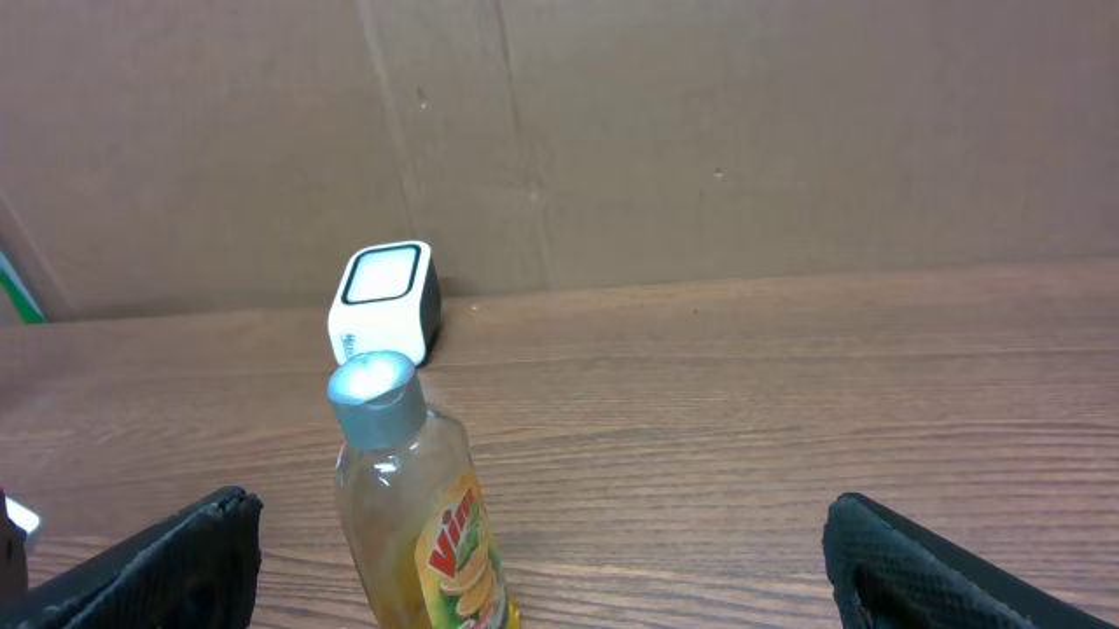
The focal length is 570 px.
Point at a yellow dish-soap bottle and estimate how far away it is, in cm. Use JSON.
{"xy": [422, 540], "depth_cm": 21.5}
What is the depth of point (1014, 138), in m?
0.50
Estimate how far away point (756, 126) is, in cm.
53.9
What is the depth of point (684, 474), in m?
0.36
